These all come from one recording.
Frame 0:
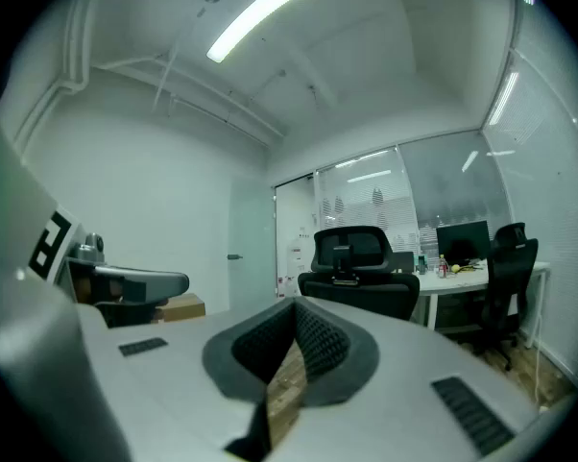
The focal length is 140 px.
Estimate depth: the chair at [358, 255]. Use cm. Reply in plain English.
51 cm.
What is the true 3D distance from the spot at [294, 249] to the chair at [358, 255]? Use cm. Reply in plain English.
Estimated: 292 cm.
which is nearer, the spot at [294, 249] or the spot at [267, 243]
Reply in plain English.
It looks like the spot at [267, 243] is nearer.
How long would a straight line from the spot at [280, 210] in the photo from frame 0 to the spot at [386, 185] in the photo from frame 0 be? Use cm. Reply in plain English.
About 199 cm, straight-line.
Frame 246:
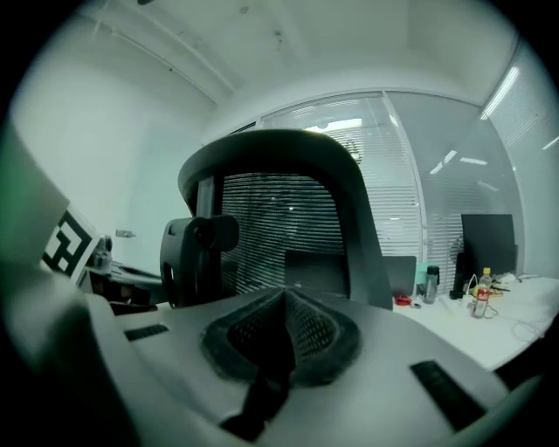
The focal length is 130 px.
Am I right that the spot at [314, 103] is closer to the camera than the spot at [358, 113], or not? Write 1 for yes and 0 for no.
0
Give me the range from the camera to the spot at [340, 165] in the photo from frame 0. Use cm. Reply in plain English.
Estimated at 203 cm.
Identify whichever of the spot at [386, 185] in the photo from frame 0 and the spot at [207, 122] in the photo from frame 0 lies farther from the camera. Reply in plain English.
Looks like the spot at [207, 122] in the photo from frame 0.
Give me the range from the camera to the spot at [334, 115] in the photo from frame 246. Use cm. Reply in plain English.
Looks like 92 cm.
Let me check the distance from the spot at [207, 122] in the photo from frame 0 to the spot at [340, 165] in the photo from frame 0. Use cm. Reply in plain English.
Just about 242 cm.
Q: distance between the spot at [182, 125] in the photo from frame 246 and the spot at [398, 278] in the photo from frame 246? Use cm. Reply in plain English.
291 cm or so.
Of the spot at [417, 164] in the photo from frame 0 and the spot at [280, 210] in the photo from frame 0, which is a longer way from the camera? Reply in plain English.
The more distant is the spot at [280, 210] in the photo from frame 0.
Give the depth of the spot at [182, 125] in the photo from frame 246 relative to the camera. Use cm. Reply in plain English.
142 cm from the camera.
